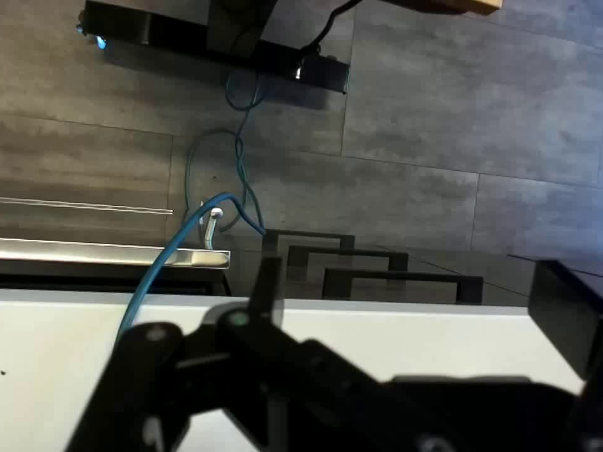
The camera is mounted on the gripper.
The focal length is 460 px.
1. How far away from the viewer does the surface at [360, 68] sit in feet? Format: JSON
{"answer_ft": 4}
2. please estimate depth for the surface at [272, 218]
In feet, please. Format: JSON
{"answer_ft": 4}
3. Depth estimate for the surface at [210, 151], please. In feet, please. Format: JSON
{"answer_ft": 4}
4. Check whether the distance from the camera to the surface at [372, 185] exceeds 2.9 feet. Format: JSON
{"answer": true}
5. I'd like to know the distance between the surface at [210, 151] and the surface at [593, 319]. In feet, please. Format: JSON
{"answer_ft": 4}
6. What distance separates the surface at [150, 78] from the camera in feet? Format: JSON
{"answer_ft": 4}
